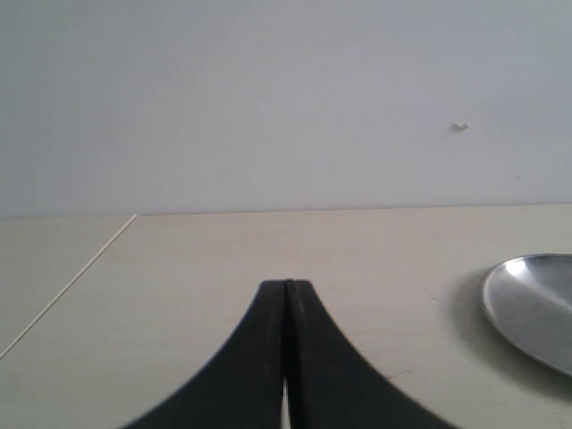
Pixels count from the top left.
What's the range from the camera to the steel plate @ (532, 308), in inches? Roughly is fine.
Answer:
17
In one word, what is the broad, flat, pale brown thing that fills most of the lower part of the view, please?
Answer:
Table
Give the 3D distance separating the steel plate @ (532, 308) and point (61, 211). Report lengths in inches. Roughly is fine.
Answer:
28
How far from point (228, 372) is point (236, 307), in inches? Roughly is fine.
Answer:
17
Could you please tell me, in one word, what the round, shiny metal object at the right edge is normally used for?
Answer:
Food
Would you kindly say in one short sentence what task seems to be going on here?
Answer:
No particular task is clearly under way, as the dark gripper does not appear to be handling anything.
